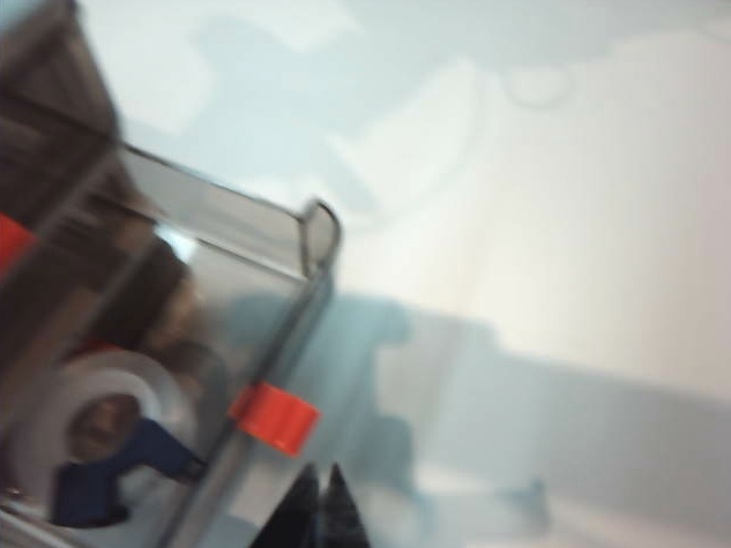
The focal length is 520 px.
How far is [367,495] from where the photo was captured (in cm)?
22.1

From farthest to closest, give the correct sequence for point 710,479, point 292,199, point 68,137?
point 292,199 → point 710,479 → point 68,137

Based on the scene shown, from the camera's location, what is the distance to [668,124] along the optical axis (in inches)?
13.25

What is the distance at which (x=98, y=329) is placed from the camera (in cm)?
21.4

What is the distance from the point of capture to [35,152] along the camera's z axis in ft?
0.489

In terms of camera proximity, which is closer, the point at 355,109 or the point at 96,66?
the point at 96,66

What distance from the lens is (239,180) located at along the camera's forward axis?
0.301m

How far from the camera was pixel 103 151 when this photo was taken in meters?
0.172

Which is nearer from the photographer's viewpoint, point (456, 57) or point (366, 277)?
point (366, 277)

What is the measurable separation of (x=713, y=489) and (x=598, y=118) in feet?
0.735

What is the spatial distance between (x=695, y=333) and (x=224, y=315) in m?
0.237

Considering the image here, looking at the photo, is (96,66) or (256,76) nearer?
(96,66)

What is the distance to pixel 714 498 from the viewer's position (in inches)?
8.85

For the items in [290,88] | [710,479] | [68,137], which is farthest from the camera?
[290,88]

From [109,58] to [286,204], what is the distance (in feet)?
0.553

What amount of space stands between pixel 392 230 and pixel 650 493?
17.3 centimetres

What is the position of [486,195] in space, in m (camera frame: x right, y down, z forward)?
(0.070, -0.045, 0.302)

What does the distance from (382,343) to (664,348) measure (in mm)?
140

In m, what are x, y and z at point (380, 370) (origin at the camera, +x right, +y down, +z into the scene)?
(0.007, 0.046, 0.248)

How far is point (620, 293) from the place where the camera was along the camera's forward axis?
0.897ft

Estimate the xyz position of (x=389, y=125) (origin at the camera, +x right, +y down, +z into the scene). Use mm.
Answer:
(15, -93, 327)

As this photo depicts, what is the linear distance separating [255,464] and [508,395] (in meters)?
0.118

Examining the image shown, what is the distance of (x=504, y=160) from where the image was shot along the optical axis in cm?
31.6
